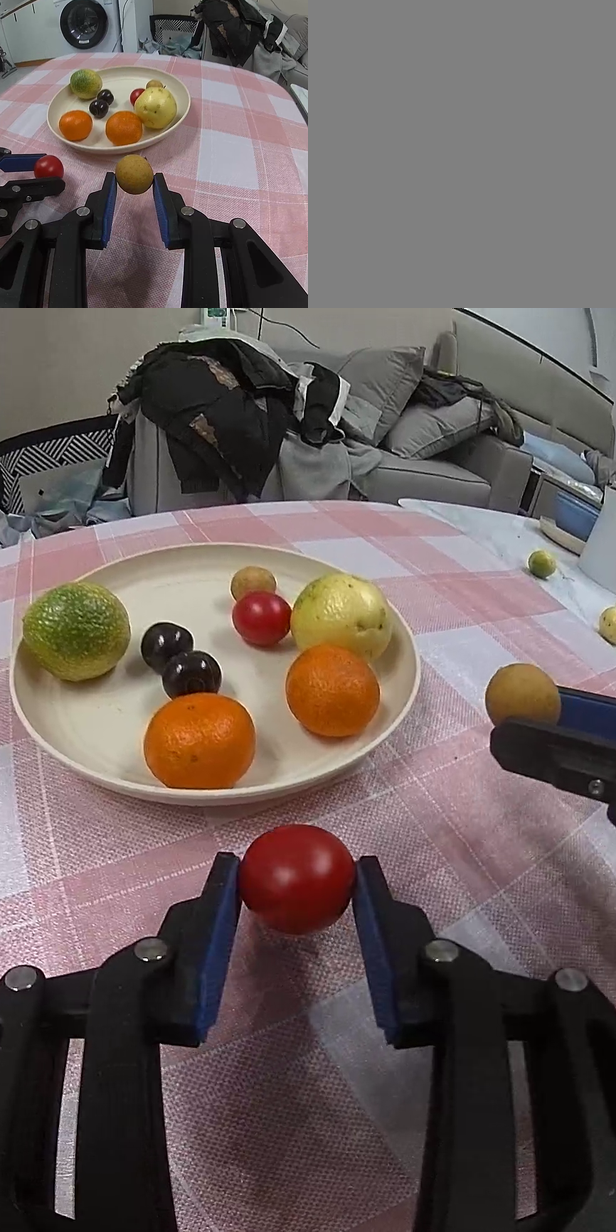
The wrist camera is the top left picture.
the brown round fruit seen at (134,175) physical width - 2.4 cm
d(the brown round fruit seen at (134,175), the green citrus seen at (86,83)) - 17.7 cm
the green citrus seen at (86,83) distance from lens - 23.4 cm
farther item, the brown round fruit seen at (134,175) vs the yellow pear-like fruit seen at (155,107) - the yellow pear-like fruit
